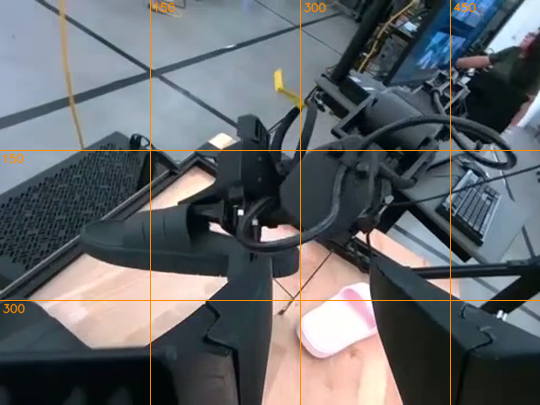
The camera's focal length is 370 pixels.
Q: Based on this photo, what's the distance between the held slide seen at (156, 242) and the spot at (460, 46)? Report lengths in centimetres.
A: Just about 135 cm.
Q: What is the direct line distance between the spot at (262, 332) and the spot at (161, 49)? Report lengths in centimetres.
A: About 334 cm apart.
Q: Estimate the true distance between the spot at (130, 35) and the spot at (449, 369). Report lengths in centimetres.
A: They're about 341 cm apart.
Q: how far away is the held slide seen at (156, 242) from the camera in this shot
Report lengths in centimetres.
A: It's roughly 38 cm from the lens.
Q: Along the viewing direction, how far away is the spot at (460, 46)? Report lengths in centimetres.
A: Maybe 128 cm.
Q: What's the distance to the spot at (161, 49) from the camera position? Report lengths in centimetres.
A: That's 303 cm.
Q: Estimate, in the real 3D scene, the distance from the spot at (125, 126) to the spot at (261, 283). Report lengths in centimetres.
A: approx 229 cm
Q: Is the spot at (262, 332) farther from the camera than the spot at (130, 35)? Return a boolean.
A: false
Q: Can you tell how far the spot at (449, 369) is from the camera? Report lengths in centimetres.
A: It's about 6 cm away.
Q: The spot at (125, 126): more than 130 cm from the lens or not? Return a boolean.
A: true
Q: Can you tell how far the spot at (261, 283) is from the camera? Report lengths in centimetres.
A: Its depth is about 9 cm.
